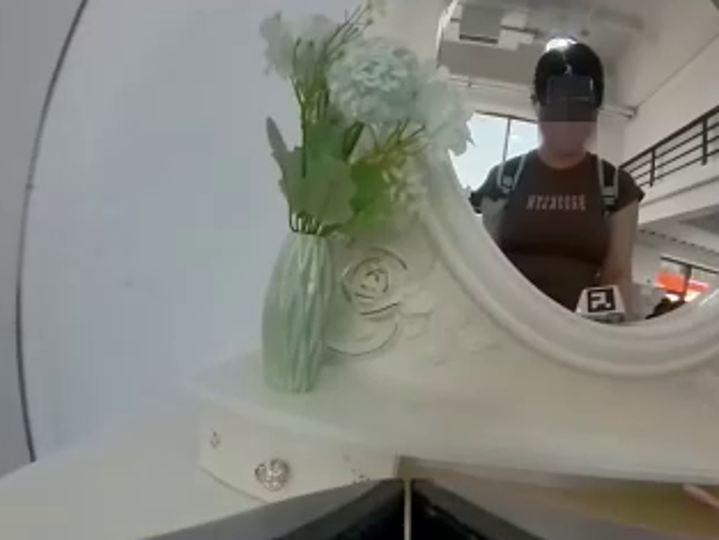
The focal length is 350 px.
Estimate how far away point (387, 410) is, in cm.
27.2
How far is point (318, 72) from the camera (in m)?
0.192
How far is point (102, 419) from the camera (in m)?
0.466
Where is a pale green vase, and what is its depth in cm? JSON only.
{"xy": [302, 281], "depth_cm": 24.7}
